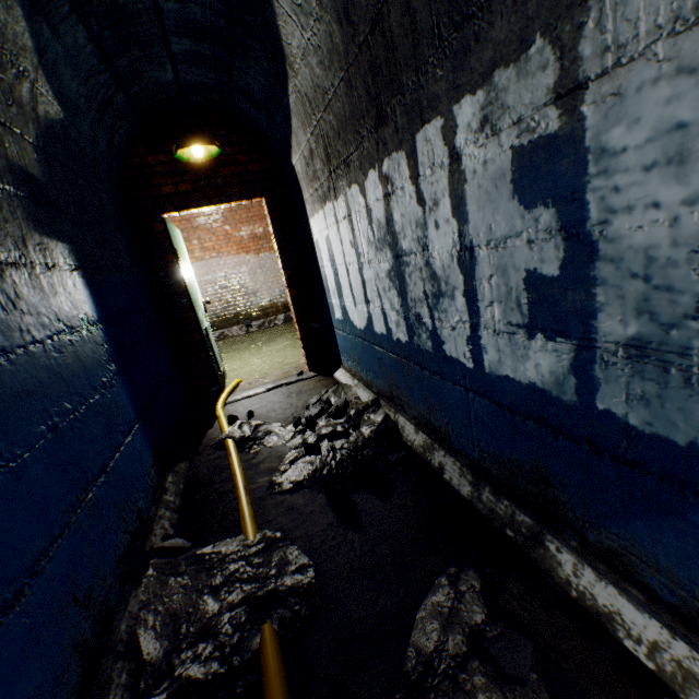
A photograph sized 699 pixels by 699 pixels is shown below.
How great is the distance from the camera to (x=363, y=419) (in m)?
2.80

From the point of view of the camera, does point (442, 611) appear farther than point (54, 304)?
No

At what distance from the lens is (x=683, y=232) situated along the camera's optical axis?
2.38 feet

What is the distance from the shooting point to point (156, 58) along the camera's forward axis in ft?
8.82

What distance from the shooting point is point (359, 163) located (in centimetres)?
207

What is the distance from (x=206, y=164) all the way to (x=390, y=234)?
9.07 feet

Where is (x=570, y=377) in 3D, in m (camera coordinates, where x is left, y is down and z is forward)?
(-0.69, 0.09, 1.09)

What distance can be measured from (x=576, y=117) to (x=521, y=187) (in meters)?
0.22

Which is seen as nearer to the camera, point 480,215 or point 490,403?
point 480,215

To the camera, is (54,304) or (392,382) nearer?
(54,304)

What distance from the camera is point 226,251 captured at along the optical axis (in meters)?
8.29

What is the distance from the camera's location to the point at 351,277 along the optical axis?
9.23 ft

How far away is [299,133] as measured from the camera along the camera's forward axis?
2.89 meters

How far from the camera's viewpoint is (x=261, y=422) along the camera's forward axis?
3.13m

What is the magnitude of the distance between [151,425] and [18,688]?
1.68 meters

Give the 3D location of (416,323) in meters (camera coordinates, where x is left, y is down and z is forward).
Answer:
(-0.38, -0.14, 1.97)

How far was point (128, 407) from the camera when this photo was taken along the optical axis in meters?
2.15

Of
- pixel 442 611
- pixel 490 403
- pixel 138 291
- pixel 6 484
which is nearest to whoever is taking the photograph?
pixel 6 484

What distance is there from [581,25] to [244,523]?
7.61ft

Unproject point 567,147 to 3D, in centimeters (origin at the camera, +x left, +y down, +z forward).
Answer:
(-56, -52, 90)

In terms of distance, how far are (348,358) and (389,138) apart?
2226 mm

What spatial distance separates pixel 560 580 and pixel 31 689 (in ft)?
5.47

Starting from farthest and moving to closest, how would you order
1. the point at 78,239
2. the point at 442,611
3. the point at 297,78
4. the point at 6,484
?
1. the point at 297,78
2. the point at 78,239
3. the point at 442,611
4. the point at 6,484
